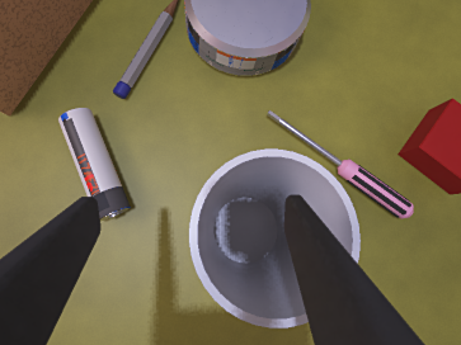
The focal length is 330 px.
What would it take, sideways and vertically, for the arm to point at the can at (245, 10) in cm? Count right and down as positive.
+2.6, -7.1
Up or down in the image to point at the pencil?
up
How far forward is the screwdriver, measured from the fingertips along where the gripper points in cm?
9.8
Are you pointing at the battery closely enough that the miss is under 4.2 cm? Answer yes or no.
no
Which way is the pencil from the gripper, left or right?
left
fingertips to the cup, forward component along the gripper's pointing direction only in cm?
8.3
